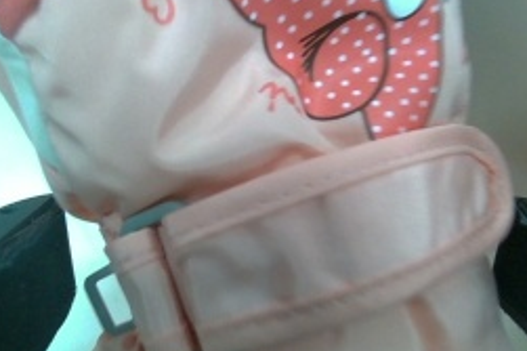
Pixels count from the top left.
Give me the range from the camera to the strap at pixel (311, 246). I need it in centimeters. 6.2 cm
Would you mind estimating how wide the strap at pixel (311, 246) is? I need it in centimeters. 2.2 cm
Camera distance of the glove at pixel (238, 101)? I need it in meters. 0.062 m
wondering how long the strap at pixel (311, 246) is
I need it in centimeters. 6.1 cm
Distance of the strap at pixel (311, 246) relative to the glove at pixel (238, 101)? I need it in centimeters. 2.2 cm
